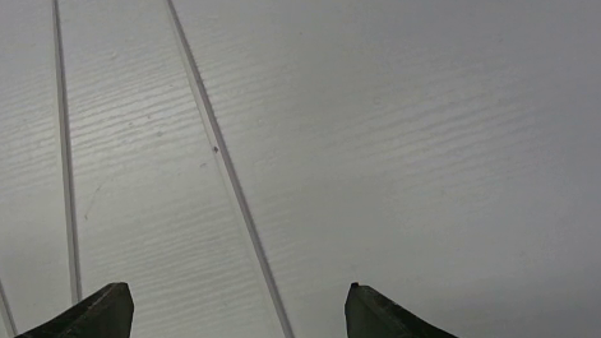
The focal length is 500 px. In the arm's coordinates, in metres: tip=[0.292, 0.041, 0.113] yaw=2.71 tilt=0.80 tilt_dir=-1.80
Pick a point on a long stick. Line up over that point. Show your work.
Long stick: at (240, 197)
Spot straight below the gripper: (285, 249)
Gap right in the picture ≈ -0.022 m
Gap up in the picture ≈ 0.026 m
Picture right, in the arm's axes = (cos(yaw), sin(yaw)) = (cos(2.71), sin(2.71)) = (-0.908, 0.418)
Picture up, in the arm's axes = (-sin(yaw), cos(yaw)) = (-0.418, -0.908)
Move = gap right · picture right + gap up · picture up = -0.022 · (-0.908, 0.418) + 0.026 · (-0.418, -0.908) = (0.009, -0.033) m
Goal = tip + move = (0.292, 0.041) + (0.009, -0.033) = (0.301, 0.008) m
Distance to move = √(0.009² + (-0.033)²) = 0.034 m
Lined up before moving (within 0.02 m)? 0.034 ≥ 0.02, so no
